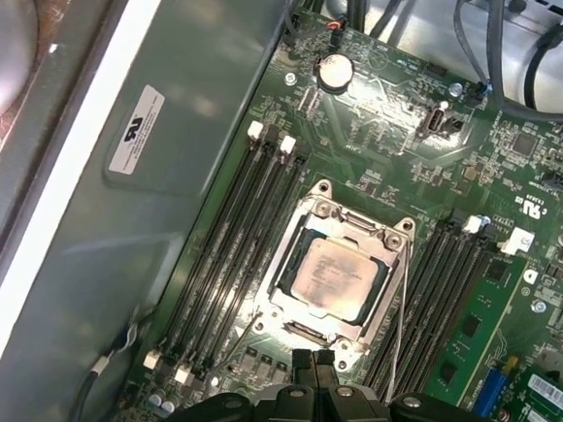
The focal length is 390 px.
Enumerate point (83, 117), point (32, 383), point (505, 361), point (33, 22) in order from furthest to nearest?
point (33, 22)
point (505, 361)
point (32, 383)
point (83, 117)

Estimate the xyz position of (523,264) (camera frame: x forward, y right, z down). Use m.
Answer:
(0.197, 0.127, 0.028)

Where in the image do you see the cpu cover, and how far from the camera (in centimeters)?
(358, 224), 22.8 centimeters

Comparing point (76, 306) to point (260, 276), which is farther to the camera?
point (260, 276)

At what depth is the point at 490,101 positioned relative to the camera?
0.231 m

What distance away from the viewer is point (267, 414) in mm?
105

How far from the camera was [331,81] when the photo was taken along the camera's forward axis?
0.759 feet

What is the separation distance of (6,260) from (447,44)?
26.1 cm

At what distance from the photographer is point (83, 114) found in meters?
0.091

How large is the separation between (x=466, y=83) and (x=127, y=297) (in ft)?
0.756

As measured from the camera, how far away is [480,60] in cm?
24.5

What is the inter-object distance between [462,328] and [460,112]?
0.423ft

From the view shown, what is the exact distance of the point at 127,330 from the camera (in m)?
0.218

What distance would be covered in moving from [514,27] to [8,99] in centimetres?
33.9

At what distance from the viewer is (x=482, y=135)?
9.11 inches

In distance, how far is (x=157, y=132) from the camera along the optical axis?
14.5 cm

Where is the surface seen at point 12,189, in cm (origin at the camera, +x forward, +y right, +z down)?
(9.0, -6.2, -0.5)

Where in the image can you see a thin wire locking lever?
(400, 311)

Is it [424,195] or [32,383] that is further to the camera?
[424,195]

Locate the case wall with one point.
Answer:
[176,195]
